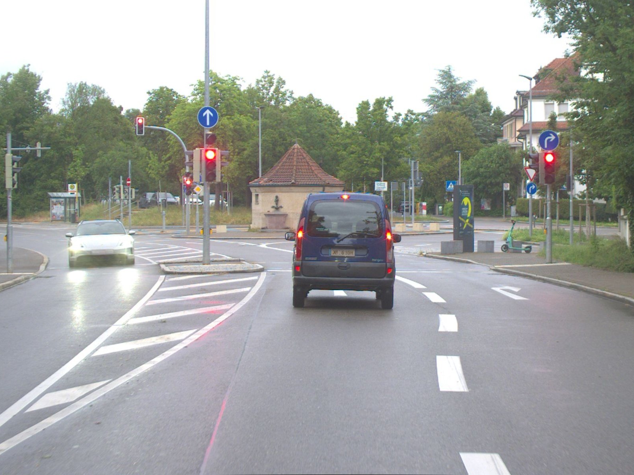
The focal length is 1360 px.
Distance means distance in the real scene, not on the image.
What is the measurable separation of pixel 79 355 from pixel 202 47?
23.4m

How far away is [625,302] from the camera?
24.0m

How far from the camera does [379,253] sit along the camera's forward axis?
68.3ft

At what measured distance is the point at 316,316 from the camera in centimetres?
1939

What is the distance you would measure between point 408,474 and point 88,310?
46.2 feet

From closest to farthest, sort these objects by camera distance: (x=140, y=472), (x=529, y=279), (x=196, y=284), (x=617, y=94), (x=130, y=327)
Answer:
(x=140, y=472), (x=130, y=327), (x=196, y=284), (x=529, y=279), (x=617, y=94)

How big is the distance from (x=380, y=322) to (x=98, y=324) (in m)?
3.89

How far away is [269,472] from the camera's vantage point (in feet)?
26.3

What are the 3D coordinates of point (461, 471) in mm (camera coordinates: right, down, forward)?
(851, 1372, 8008)

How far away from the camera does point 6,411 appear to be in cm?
1065

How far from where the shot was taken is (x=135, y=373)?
12.8 meters

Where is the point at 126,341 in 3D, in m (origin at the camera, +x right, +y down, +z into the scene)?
(-2.27, 1.23, 16.17)

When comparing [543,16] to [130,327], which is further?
[543,16]

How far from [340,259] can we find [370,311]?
917mm

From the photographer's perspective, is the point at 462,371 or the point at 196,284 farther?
the point at 196,284

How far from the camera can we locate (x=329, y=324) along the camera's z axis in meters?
18.3

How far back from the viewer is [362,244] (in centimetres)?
2078

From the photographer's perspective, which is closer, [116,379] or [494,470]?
[494,470]

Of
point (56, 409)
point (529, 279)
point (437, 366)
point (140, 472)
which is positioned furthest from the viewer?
point (529, 279)

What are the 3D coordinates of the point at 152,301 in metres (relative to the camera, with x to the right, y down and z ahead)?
(-2.82, 1.09, 23.24)

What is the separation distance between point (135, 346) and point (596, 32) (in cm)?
2111

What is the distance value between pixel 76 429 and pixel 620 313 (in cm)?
1313

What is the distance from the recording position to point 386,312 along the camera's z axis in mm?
20570
